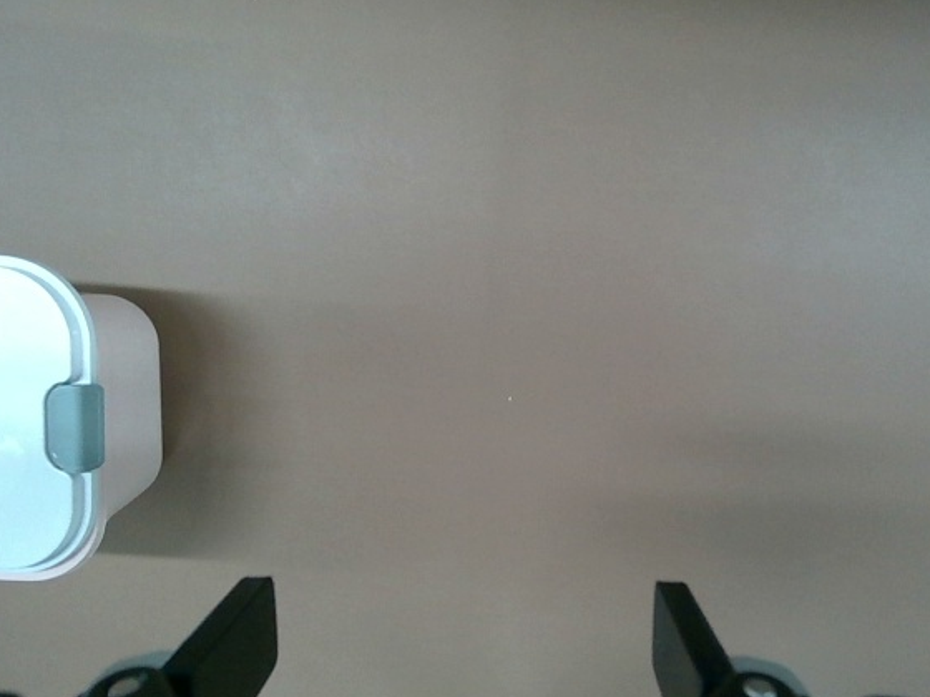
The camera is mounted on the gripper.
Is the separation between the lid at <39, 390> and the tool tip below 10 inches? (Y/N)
N

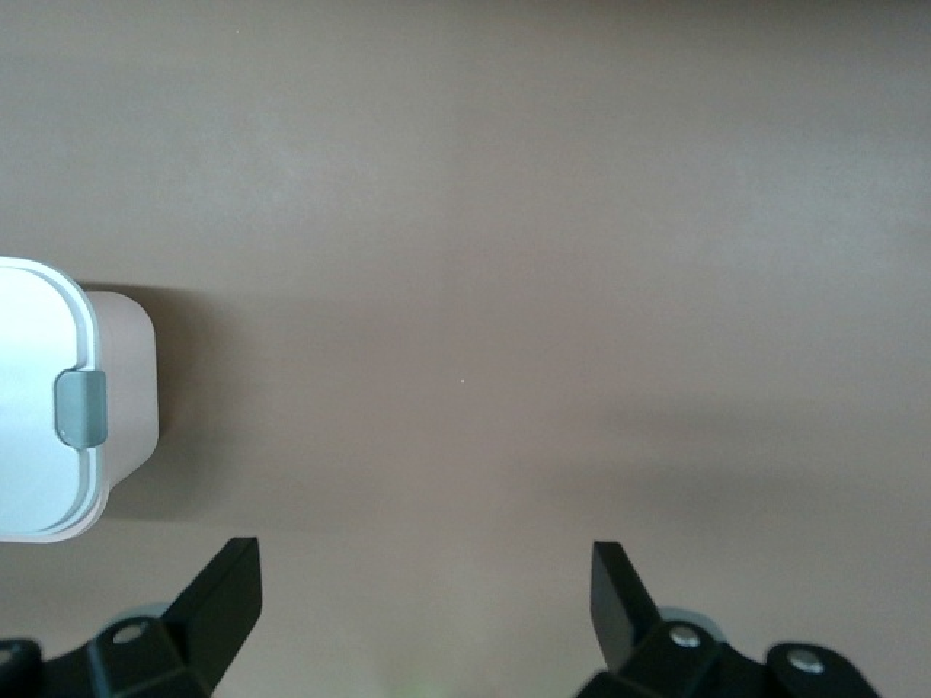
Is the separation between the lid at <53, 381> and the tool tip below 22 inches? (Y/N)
Y

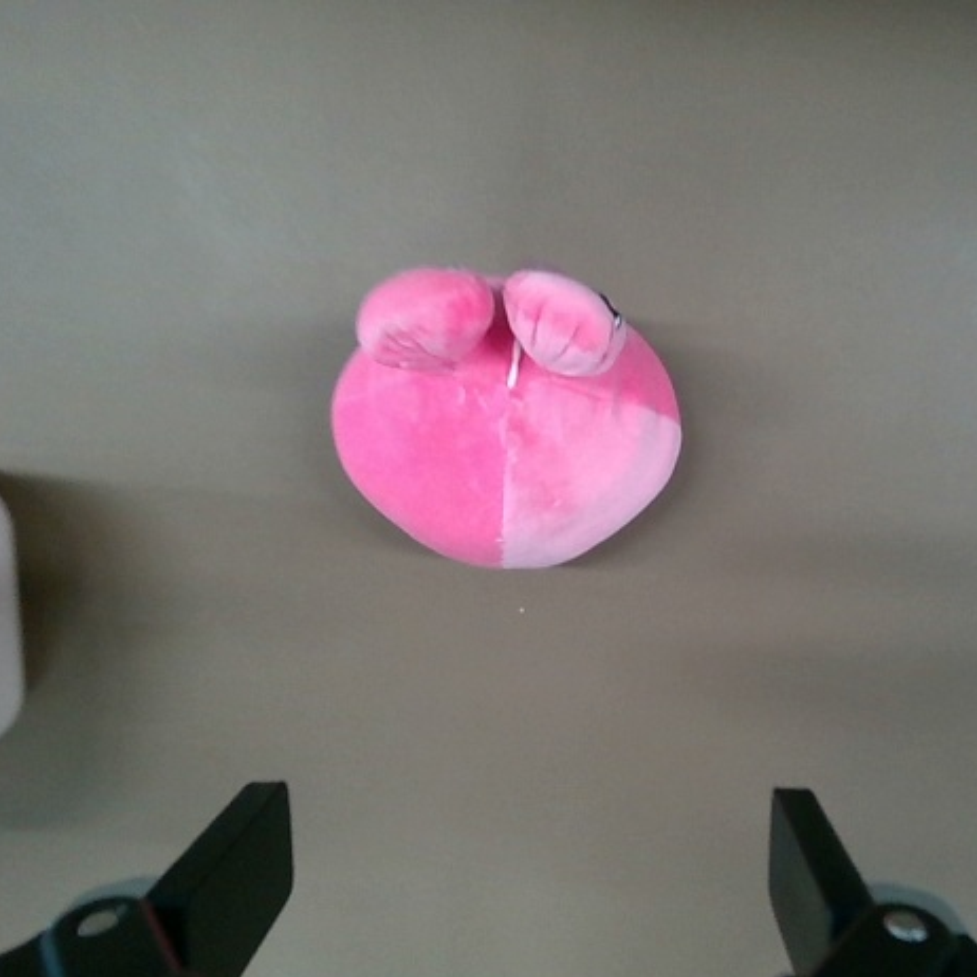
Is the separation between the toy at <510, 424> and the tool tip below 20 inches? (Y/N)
Y

